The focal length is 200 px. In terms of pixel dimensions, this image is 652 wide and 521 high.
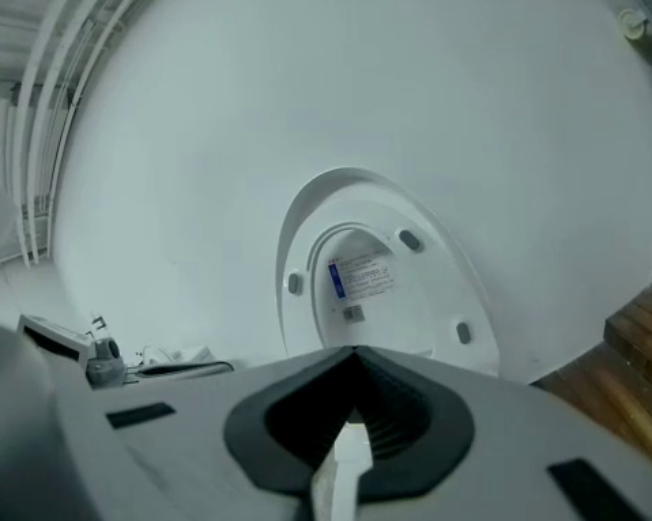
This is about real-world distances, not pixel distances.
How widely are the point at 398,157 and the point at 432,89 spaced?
195 mm

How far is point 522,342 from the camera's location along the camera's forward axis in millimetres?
436

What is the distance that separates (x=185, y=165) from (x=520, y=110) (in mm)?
1017

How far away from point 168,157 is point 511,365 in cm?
137.4

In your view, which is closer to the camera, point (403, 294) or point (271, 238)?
point (403, 294)

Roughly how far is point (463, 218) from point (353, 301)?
1.085 ft

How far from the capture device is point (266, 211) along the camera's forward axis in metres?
0.554

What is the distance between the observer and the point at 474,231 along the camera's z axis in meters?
0.419

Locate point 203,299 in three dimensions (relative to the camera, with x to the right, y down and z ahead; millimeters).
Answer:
(-472, 156, 746)

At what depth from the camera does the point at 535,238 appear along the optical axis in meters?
0.373

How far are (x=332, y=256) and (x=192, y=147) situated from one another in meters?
0.606

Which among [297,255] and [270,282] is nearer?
[297,255]

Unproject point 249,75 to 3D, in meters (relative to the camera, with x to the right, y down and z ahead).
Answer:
(-0.243, -0.533, 0.458)

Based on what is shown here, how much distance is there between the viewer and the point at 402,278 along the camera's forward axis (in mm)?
417

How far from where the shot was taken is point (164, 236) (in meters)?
0.731

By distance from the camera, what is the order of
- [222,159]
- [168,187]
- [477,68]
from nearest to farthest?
[477,68]
[222,159]
[168,187]

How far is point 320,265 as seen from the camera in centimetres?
47.7

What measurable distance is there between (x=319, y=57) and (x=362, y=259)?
53.6 cm

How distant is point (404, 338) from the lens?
429 mm

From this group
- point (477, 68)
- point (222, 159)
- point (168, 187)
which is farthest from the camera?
point (168, 187)

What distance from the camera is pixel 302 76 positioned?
420 mm

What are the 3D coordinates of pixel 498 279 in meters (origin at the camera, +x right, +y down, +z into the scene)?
(0.448, 0.060, 0.429)

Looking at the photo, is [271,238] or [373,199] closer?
[373,199]
